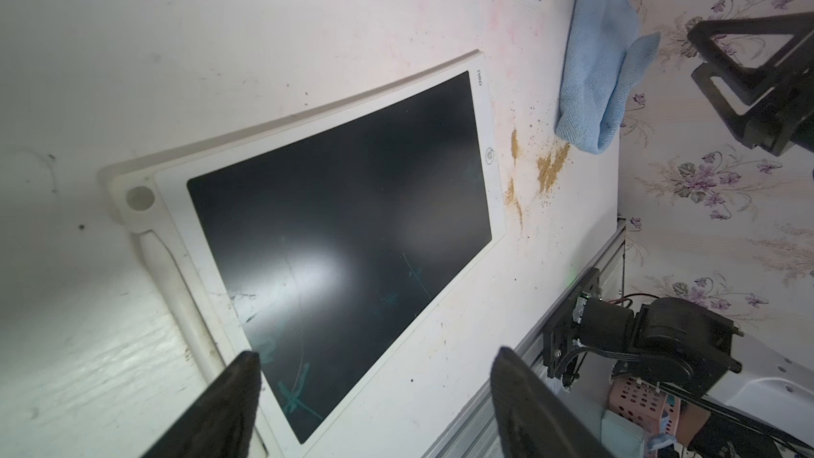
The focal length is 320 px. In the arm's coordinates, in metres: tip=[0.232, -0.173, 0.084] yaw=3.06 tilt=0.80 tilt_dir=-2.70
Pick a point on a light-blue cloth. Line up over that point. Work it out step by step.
Light-blue cloth: at (608, 59)
Where the gripper would land: (268, 283)
Offset right in the picture: about 0.413 m
Offset up in the picture: about 0.155 m
Picture right, in the arm's axes = (cos(yaw), sin(yaw)) = (cos(3.06), sin(3.06)) = (-0.997, 0.082)
Picture up, in the arm's axes = (-sin(yaw), cos(yaw)) = (-0.082, -0.997)
Move = offset right * picture right + offset up * picture up = 0.413 * (-0.997, 0.082) + 0.155 * (-0.082, -0.997) = (-0.424, -0.121) m
New position = tip + move = (0.232, -0.173) + (-0.424, -0.121) = (-0.192, -0.294) m
Length of the move = sqrt((-0.424)^2 + (-0.121)^2) = 0.441 m
Lined up before the move (within 0.02 m)? 0.441 >= 0.02, so no
